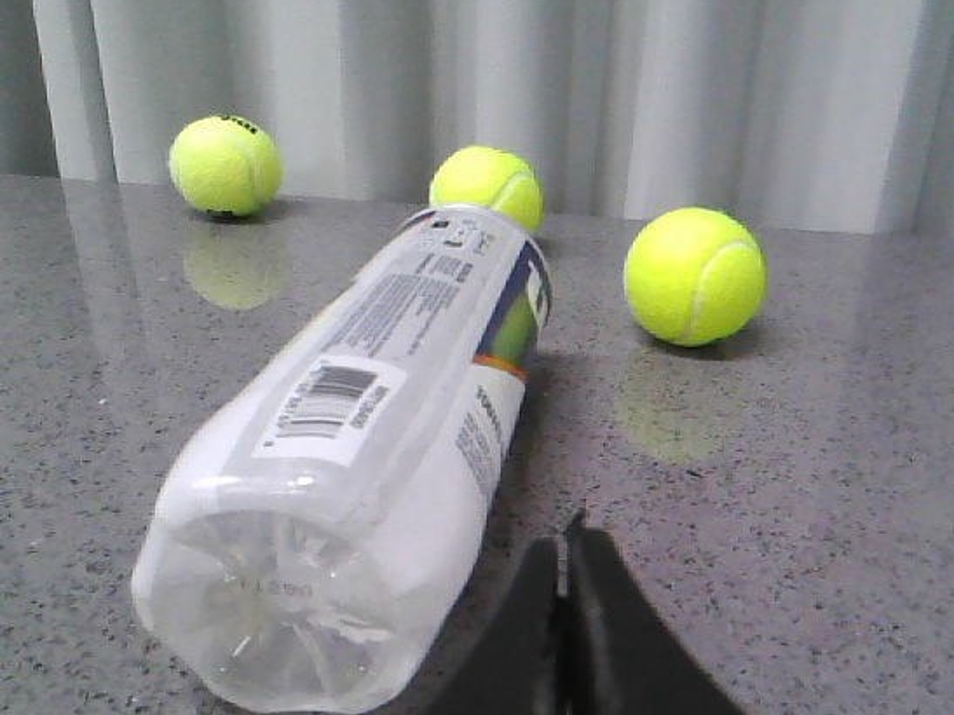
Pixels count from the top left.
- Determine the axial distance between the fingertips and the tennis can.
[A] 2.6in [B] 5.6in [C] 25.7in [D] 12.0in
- A
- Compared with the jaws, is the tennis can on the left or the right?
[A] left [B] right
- A
